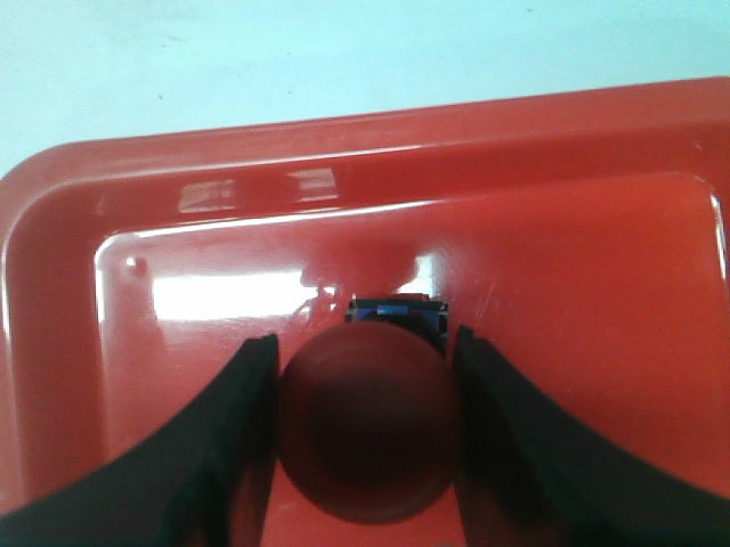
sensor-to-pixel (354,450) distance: 103 mm
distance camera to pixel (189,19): 200 mm
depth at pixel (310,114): 197 mm
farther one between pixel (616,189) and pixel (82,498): Pixel (616,189)
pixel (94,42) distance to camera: 199 mm
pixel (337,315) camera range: 192 mm
